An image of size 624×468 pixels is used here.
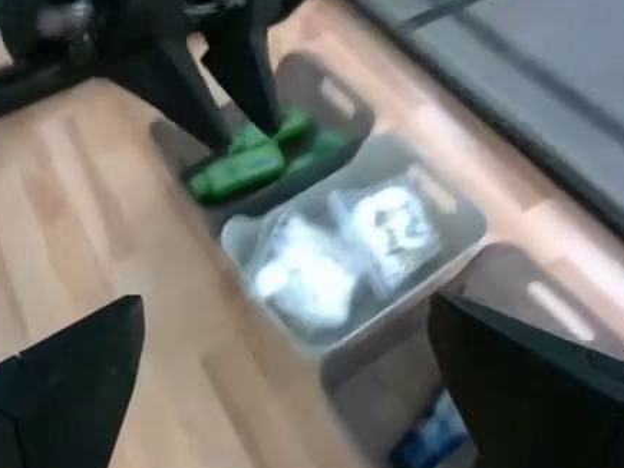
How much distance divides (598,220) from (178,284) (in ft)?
1.380

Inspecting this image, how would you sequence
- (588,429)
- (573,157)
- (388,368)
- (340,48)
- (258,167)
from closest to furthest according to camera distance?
(588,429) → (388,368) → (258,167) → (573,157) → (340,48)

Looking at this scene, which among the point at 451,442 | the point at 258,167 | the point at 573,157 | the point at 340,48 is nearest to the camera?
the point at 451,442

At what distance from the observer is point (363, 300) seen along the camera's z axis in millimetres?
442

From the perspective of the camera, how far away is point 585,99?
1.844 meters

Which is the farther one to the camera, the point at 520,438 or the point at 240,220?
the point at 240,220

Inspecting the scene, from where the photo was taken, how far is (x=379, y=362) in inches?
16.43

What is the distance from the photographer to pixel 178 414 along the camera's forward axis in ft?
1.267

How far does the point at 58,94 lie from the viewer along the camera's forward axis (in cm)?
57.8

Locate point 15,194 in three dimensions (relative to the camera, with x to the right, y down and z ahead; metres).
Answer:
(-0.338, -0.045, 0.495)

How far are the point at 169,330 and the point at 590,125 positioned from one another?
1.810m

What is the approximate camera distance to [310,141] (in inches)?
20.72

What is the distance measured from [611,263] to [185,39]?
441 mm

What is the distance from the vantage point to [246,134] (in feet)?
1.664

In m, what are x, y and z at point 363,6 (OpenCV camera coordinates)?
(0.069, -0.313, 0.660)

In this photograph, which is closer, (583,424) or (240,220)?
(583,424)

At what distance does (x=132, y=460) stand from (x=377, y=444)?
201mm

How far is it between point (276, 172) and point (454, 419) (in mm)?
280

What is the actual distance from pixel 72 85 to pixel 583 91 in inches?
73.27

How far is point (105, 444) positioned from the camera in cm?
8.2

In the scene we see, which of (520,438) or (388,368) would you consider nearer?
(520,438)

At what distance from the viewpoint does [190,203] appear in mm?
495

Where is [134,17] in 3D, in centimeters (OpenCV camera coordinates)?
(-8.1, -9.8, 20.5)
